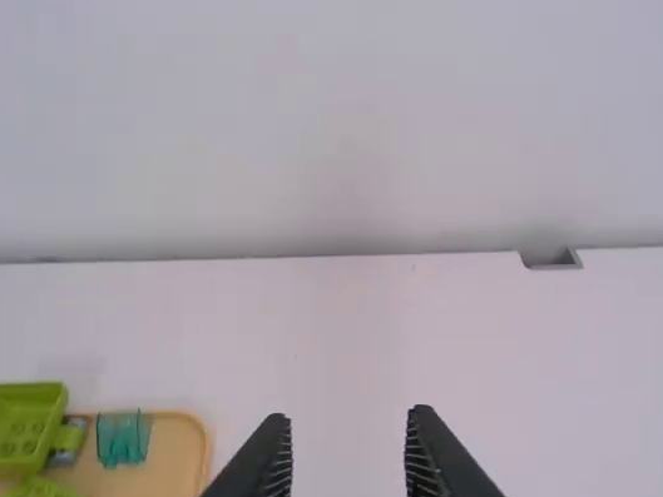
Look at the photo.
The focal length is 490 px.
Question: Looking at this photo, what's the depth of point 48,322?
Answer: about 49.4 cm

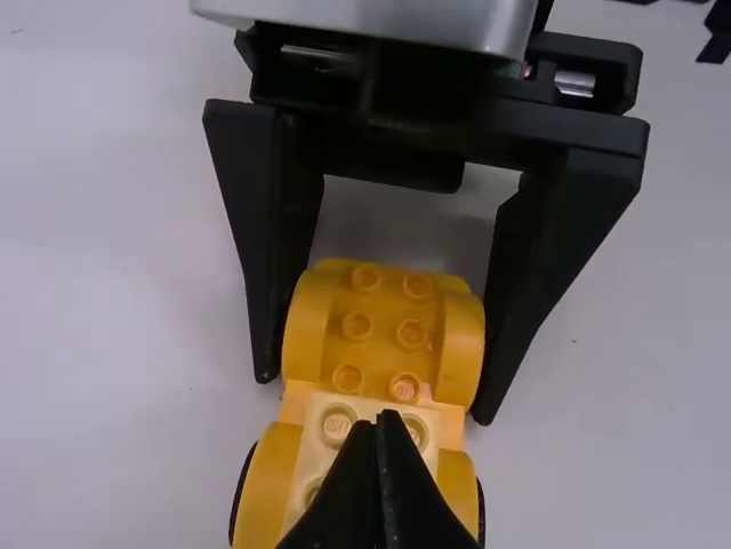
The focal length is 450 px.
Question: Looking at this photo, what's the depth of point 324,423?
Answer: about 11.0 cm

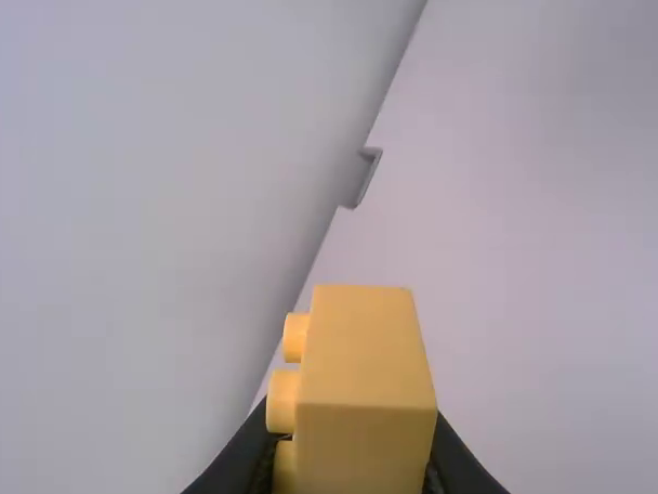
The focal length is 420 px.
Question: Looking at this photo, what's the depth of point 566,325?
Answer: about 25.2 cm

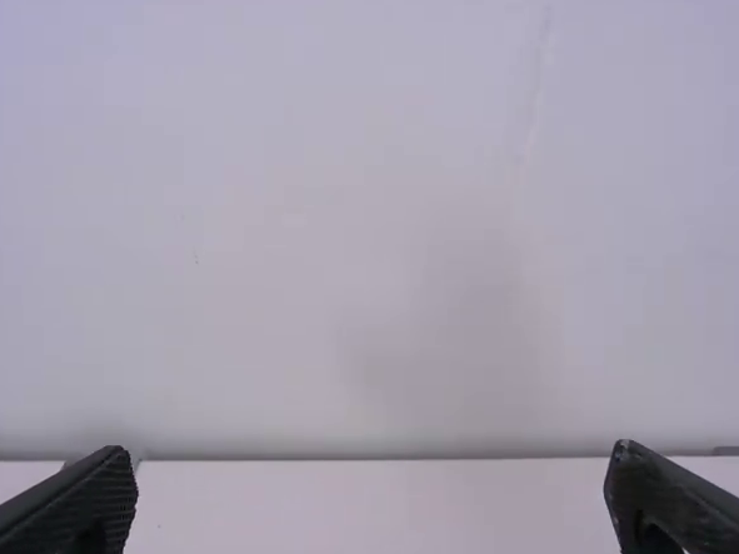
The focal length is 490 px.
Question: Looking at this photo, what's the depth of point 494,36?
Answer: about 25.2 cm

